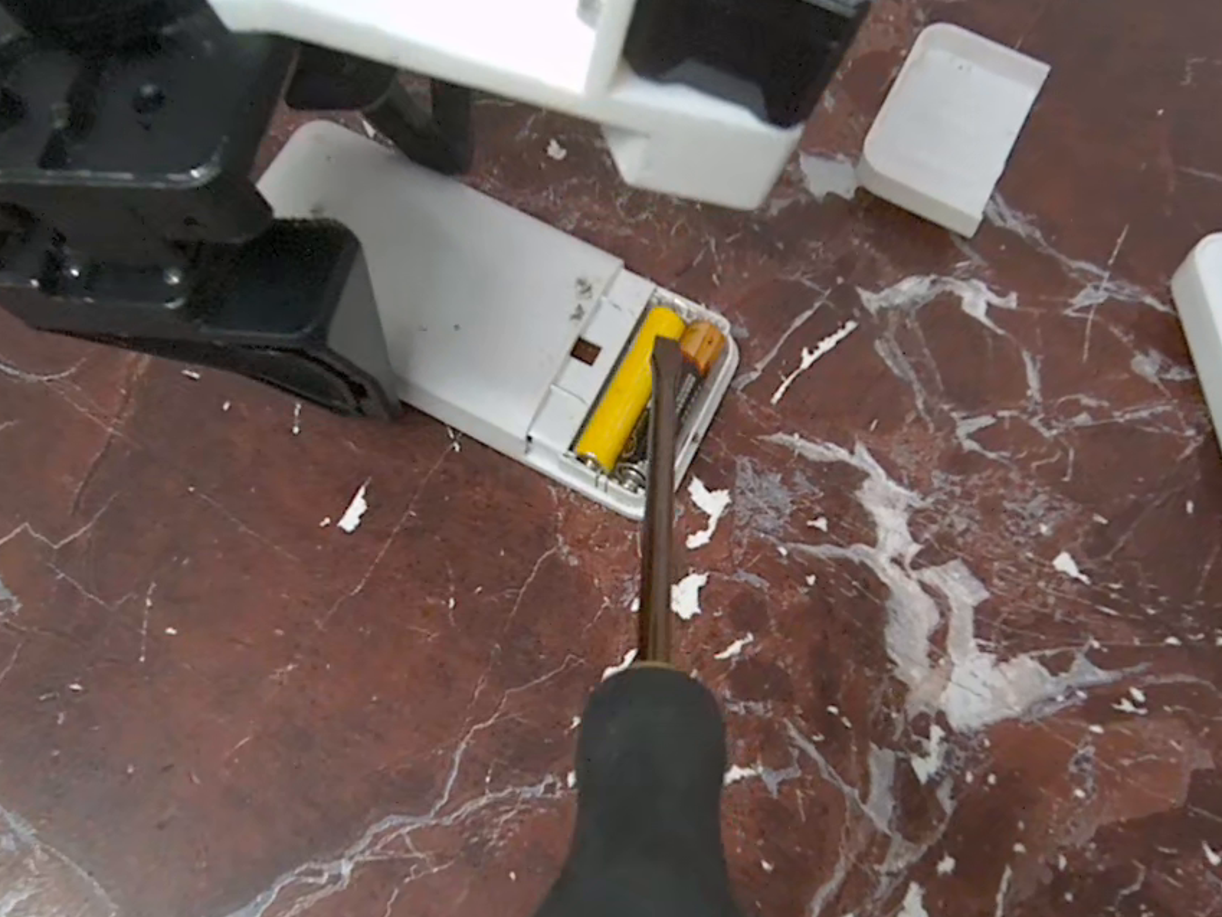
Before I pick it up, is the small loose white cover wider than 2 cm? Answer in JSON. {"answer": true}
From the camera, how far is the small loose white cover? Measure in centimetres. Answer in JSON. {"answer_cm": 27.5}
